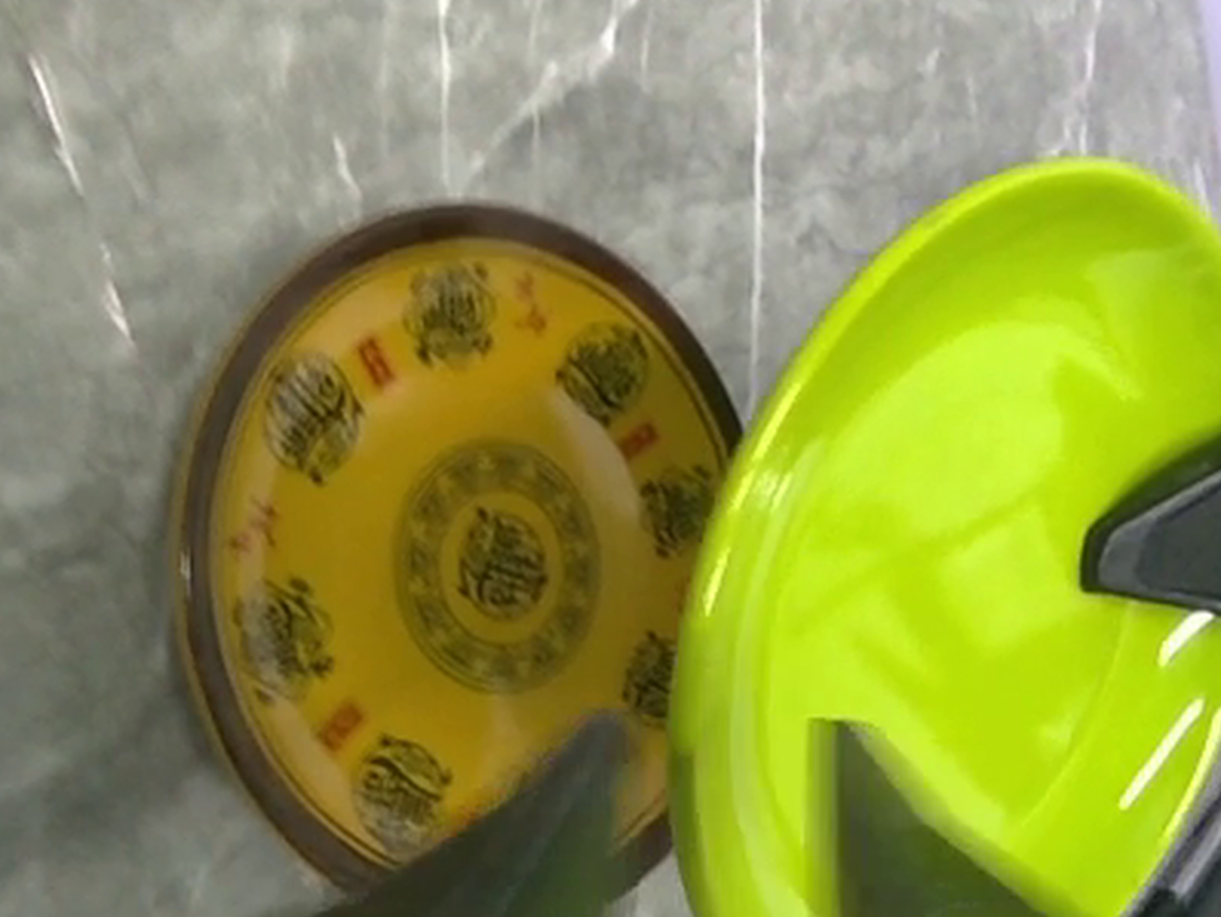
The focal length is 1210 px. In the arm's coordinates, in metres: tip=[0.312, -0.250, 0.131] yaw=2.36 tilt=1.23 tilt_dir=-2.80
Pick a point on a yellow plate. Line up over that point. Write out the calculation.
Yellow plate: pixel (464, 437)
Going straight down, the gripper lands at: (689, 742)
Gap right in the picture ~ 0.038 m, ignoring height (the point only appears left of the landing spot because of the viewpoint)
Gap up in the picture ~ 0.066 m
Picture right, in the arm's axes = (cos(yaw), sin(yaw)) = (cos(2.36), sin(2.36)) = (-0.710, 0.704)
Picture up, in the arm's axes = (-sin(yaw), cos(yaw)) = (-0.704, -0.710)
Move = gap right * picture right + gap up * picture up = 0.038 * (-0.710, 0.704) + 0.066 * (-0.704, -0.710) = (-0.073, -0.020) m
New position = tip + move = (0.312, -0.250) + (-0.073, -0.020) = (0.239, -0.270) m
Distance to move = sqrt((-0.073)**2 + (-0.020)**2) = 0.076 m
Lined up before moving (within 0.02 m)? 0.076 >= 0.02, so no
